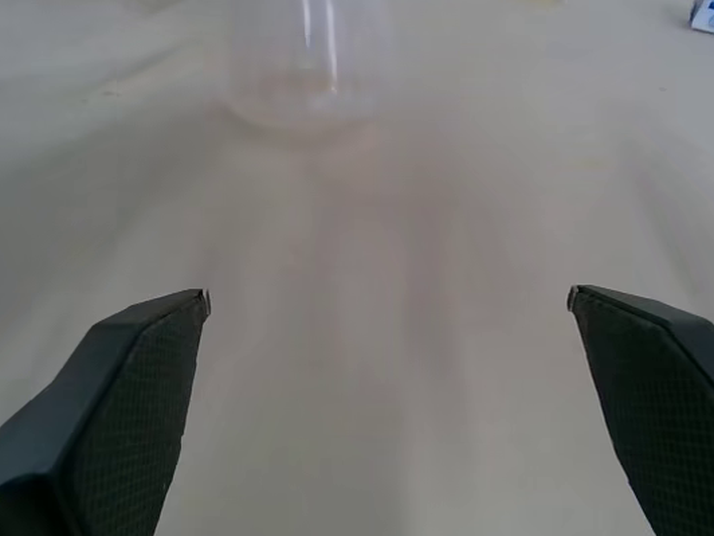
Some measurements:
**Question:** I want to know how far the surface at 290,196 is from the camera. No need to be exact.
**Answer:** 265 mm

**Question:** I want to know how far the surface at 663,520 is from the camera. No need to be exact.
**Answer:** 71 mm

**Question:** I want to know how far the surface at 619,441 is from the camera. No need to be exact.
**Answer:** 83 mm

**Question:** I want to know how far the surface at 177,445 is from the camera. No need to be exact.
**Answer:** 85 mm

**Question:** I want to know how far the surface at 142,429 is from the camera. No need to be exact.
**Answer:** 72 mm

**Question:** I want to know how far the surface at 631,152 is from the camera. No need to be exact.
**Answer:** 322 mm

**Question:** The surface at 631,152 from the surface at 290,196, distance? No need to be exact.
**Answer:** 214 mm

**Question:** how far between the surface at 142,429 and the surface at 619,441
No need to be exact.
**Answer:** 72 mm

